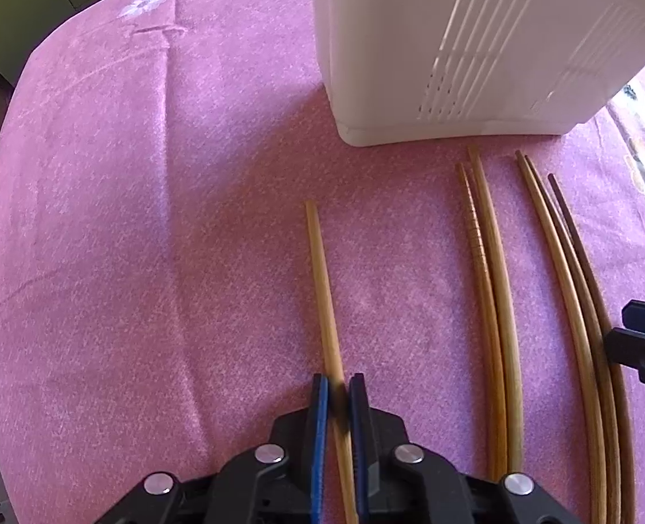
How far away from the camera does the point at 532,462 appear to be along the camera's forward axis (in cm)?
11.3

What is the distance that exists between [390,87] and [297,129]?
58 mm

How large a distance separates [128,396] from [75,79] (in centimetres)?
21.8

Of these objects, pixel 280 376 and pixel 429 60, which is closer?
pixel 429 60

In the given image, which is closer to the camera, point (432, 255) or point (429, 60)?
point (429, 60)

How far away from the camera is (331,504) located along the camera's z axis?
11.3 centimetres

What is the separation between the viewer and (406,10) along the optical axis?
7.6cm

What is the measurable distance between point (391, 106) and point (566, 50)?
72mm

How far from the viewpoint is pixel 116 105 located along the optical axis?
169 millimetres

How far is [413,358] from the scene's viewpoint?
0.128 meters

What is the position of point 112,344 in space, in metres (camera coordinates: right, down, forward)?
(-0.093, 0.033, 0.132)

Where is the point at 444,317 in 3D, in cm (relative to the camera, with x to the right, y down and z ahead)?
(4.8, 2.1, 13.2)

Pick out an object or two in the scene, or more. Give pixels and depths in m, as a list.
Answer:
- purple flowered cloth (139, 268): 0.140 m
- white slotted holder (483, 33): 0.084 m
- lone pale chopstick (323, 280): 0.136 m

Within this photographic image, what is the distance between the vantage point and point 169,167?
0.504ft

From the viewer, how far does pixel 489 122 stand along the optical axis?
13.8 cm

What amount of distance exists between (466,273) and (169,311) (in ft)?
0.404

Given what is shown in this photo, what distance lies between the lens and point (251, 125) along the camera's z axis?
0.157 m

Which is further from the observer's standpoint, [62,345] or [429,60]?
[62,345]
